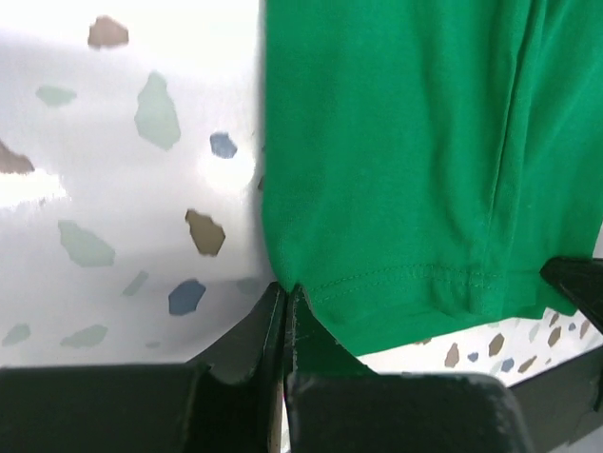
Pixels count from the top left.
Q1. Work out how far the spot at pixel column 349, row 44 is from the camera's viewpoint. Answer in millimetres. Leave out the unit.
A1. 126

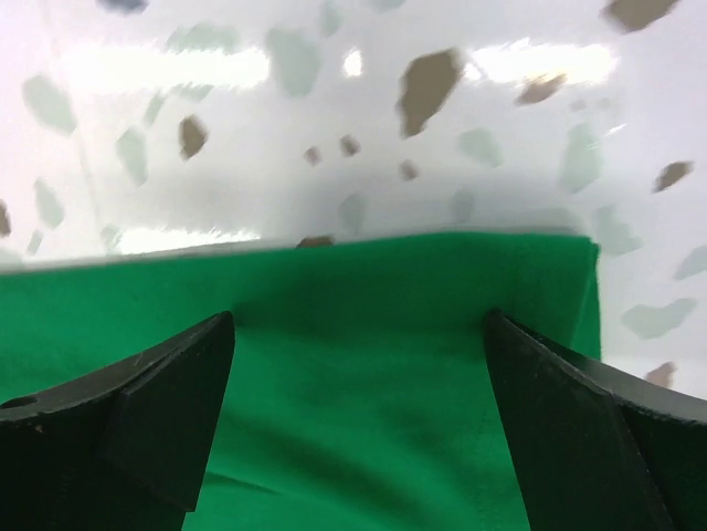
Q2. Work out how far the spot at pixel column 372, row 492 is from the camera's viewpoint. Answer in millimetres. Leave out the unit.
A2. 187

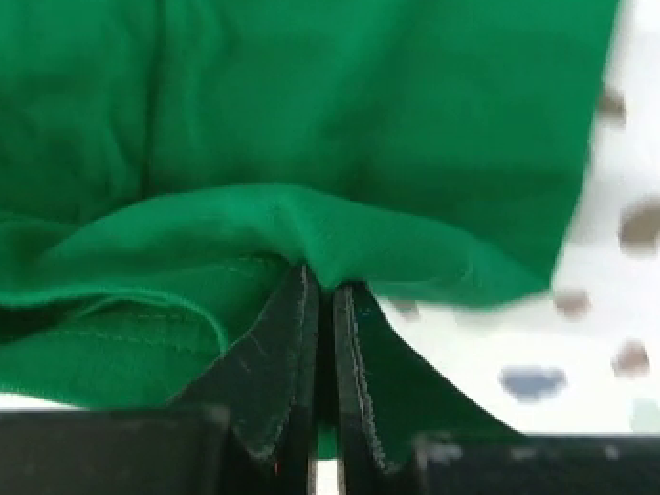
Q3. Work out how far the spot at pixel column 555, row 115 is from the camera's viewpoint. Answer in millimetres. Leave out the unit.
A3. 195

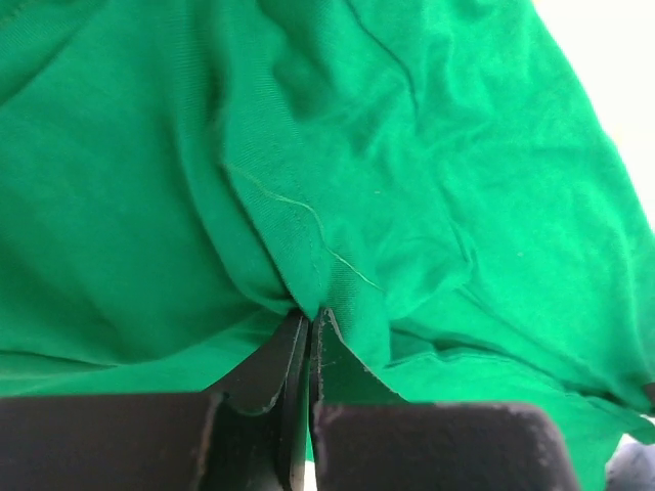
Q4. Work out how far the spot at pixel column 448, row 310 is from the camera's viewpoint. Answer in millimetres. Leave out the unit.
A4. 220

